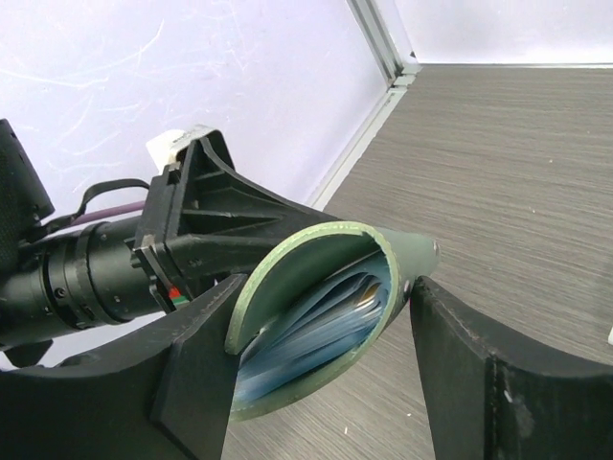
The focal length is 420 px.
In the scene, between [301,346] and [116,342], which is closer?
[116,342]

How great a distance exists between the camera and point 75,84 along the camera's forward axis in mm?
462

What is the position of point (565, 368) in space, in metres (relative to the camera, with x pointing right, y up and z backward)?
(0.043, -0.023, -0.065)

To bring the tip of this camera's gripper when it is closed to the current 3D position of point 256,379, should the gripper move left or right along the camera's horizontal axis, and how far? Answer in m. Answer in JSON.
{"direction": "left", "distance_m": 0.024}

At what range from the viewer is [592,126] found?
1.502 feet

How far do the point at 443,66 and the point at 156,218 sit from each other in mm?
608

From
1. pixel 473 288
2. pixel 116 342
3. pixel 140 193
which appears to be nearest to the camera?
pixel 116 342

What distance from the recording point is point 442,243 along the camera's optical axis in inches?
18.88

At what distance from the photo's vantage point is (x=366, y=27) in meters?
0.70

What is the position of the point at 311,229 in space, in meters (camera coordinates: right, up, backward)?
(0.002, 0.000, -0.129)

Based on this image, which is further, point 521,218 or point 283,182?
point 283,182

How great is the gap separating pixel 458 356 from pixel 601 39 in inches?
23.21

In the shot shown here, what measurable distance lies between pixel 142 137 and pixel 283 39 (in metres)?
0.25

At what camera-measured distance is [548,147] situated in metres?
0.47

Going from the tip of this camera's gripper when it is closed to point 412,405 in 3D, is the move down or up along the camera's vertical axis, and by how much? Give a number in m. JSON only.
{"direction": "down", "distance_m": 0.153}

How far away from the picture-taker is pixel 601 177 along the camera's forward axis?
420 mm

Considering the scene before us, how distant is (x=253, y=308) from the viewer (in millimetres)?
131

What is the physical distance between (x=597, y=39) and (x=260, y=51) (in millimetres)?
443

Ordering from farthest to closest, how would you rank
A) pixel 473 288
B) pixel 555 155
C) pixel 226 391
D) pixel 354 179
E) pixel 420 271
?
pixel 354 179, pixel 555 155, pixel 473 288, pixel 420 271, pixel 226 391

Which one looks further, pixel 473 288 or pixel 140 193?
pixel 140 193

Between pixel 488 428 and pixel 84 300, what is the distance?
0.678ft

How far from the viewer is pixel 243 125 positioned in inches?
24.02

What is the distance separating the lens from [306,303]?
0.14 metres

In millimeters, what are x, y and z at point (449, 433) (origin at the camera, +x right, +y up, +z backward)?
(35, -50, -99)

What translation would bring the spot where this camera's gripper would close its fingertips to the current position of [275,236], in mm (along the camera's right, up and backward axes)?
(-22, 17, -48)

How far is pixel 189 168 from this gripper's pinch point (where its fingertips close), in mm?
113

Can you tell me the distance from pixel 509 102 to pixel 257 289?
0.54 meters
